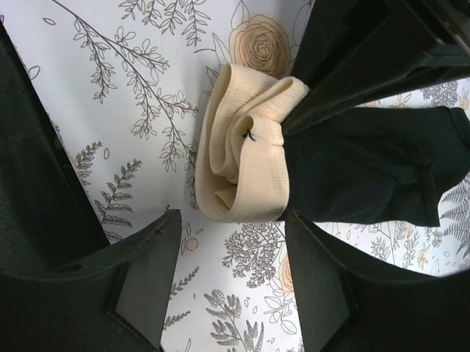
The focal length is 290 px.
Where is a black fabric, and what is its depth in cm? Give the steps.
Location: (368, 165)
Endpoints: (377, 108), (377, 222)
Apparent size = 222 - 108 = 114 px
Physical size ≈ 8.6 cm
Depth = focal length × physical size / apparent size = 290 × 8.6 / 114 = 21.9 cm
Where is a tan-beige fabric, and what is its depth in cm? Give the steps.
Location: (242, 177)
Endpoints: (234, 222), (261, 73)
Apparent size = √((261 - 234)² + (222 - 73)²) = 151 px
Physical size ≈ 7.8 cm
Depth = focal length × physical size / apparent size = 290 × 7.8 / 151 = 15.0 cm
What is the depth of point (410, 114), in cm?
22.2
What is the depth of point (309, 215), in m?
0.188
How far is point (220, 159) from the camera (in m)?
0.149
